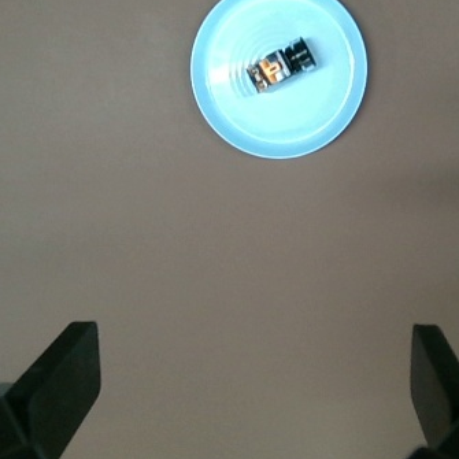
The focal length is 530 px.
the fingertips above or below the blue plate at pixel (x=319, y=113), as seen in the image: below
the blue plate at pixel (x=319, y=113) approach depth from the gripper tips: 41 centimeters
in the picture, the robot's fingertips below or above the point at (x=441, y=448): above
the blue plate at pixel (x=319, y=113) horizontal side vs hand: right
